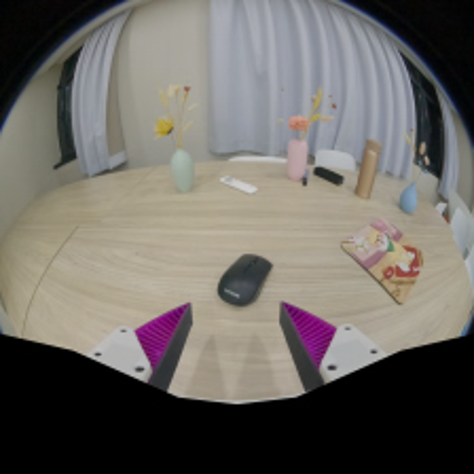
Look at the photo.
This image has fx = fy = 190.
<question>Give me the width of the small dark mouse at x=240, y=284, please.</question>
<answer>Looks like 5.6 cm.</answer>
<question>If I'm looking through this camera, how far away is the brown cylinder at x=367, y=172?</question>
<answer>The brown cylinder at x=367, y=172 sits about 47.5 cm away.</answer>
<question>What's the camera's distance to the small dark mouse at x=240, y=284?</question>
<answer>It's roughly 25.7 cm from the lens.</answer>
<question>From the camera, how far is the pink bottle at x=297, y=166?</question>
<answer>Its depth is about 57.4 cm.</answer>
